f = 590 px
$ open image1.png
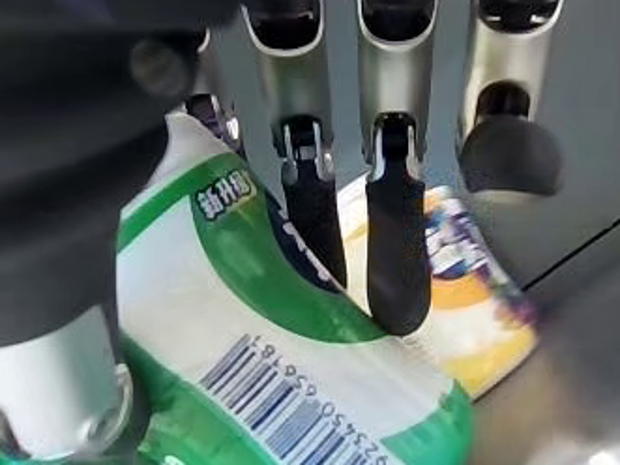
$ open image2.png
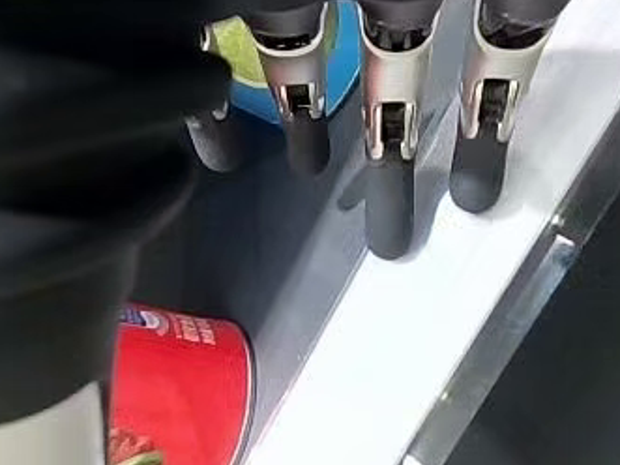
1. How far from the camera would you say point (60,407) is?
around 0.067 metres
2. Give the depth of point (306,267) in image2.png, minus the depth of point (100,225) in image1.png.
0.181 metres
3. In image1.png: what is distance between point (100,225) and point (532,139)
around 0.091 metres
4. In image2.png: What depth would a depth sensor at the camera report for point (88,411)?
around 0.070 metres
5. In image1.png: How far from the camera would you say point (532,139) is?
around 0.124 metres
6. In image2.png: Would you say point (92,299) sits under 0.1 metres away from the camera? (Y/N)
Y
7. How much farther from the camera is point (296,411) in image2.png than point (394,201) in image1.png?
0.027 metres
